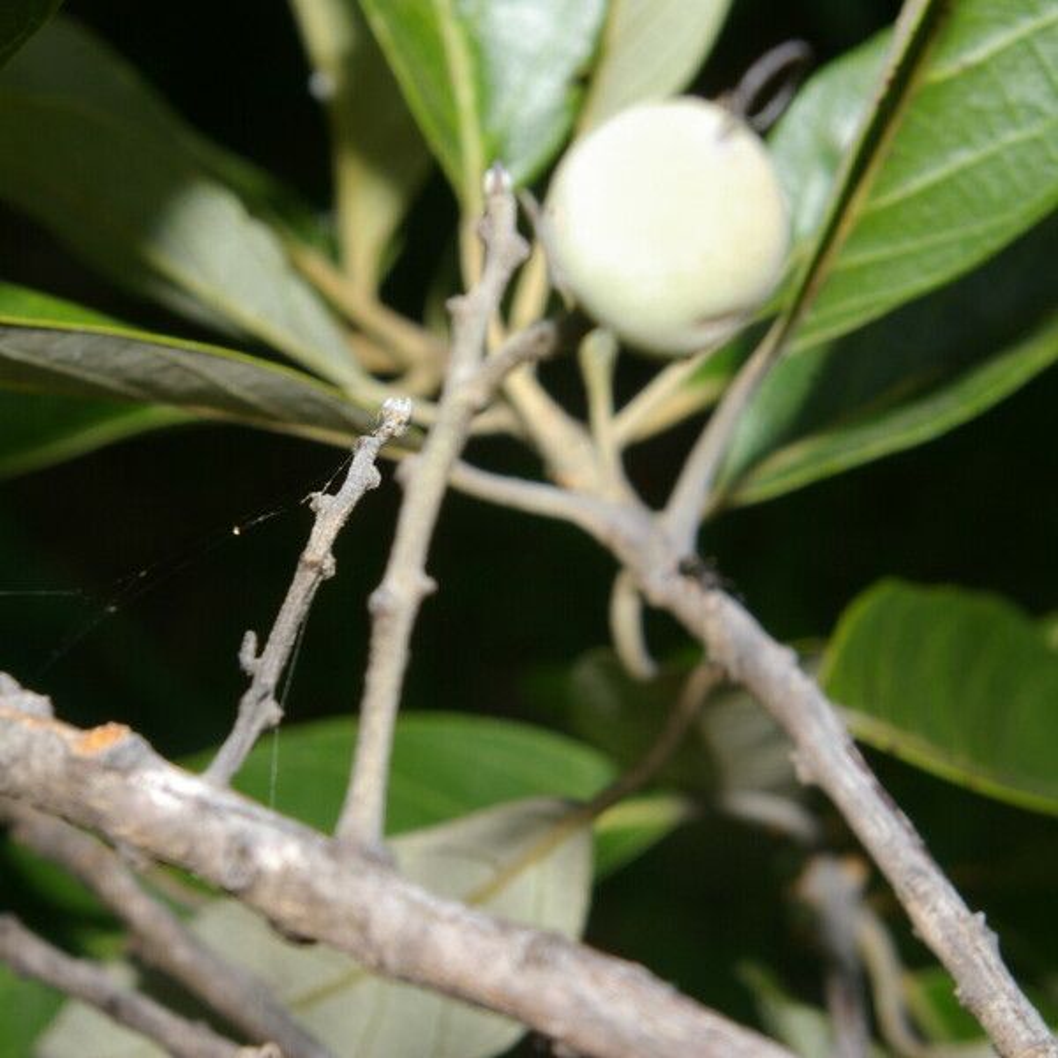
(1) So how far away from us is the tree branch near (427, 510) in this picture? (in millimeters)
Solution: 175
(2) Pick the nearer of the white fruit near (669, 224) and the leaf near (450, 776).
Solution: white fruit
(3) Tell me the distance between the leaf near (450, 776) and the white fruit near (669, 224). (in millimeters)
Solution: 90
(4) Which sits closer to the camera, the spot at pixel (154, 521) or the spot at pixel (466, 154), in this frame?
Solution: spot at pixel (466, 154)
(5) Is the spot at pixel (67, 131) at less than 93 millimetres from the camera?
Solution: No
